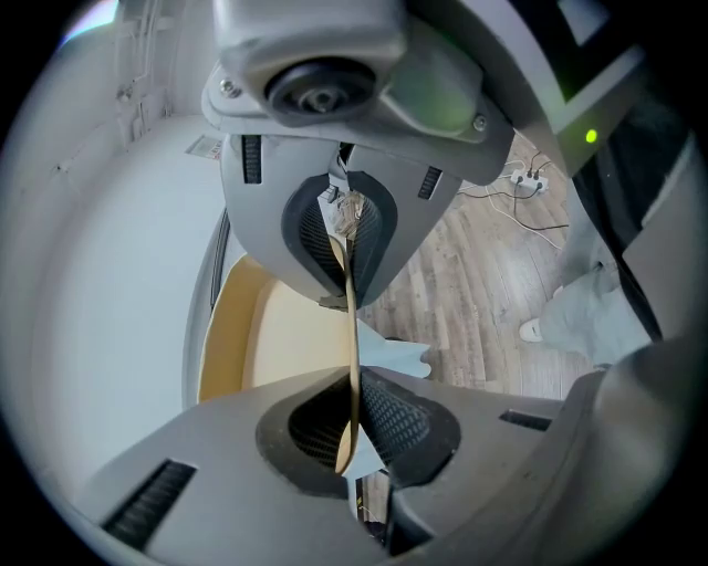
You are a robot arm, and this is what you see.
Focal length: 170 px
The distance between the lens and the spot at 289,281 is 0.115 m.
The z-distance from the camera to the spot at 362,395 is 0.075 m.
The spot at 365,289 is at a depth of 0.128 m.
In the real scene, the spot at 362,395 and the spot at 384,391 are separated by 0.023 m, point to point.
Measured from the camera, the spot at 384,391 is 0.059 m away.
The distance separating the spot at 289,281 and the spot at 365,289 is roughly 0.057 m.
